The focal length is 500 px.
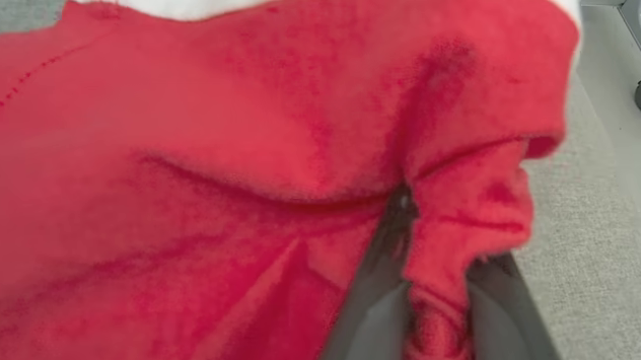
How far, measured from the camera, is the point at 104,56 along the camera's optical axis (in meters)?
0.127

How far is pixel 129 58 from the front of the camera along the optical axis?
0.126 meters

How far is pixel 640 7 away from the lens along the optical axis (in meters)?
0.690

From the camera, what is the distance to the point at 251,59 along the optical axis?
0.392 feet

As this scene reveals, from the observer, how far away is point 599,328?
17.3cm

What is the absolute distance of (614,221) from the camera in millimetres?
199

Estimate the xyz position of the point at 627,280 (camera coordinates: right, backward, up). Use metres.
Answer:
(0.123, -0.185, -0.041)

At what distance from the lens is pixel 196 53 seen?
12.3 centimetres

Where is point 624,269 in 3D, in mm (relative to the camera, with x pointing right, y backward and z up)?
(124, -188, -37)

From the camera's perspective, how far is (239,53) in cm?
12.0

